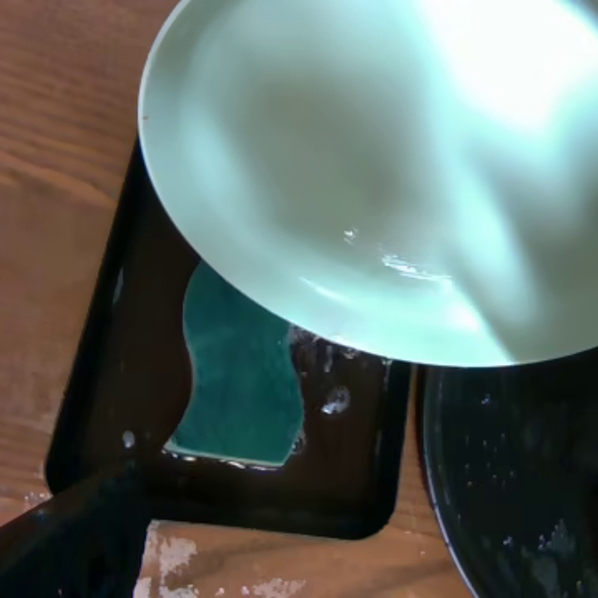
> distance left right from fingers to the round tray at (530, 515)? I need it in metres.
right 0.112 metres
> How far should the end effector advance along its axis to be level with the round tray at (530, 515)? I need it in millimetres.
about 200 millimetres
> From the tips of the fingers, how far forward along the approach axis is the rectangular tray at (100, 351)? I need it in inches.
about 7.7 inches
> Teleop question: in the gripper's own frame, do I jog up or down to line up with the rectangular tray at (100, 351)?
down
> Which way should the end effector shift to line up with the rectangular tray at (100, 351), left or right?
left
